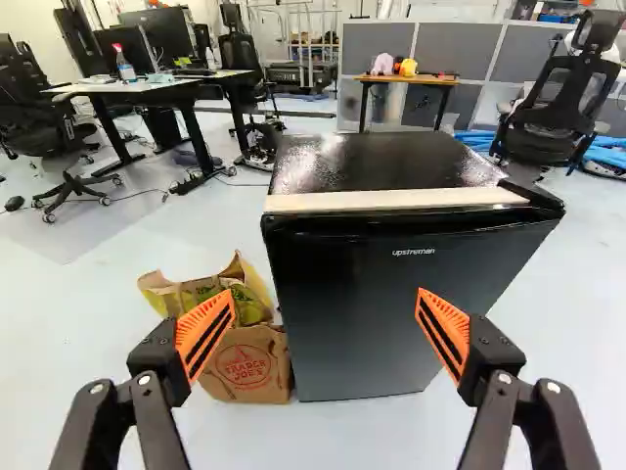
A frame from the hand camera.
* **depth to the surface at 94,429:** 85 mm
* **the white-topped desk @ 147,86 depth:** 1309 mm
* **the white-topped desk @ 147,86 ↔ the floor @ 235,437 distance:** 1780 mm
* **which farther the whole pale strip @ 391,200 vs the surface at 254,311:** the surface at 254,311
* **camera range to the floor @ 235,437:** 740 mm
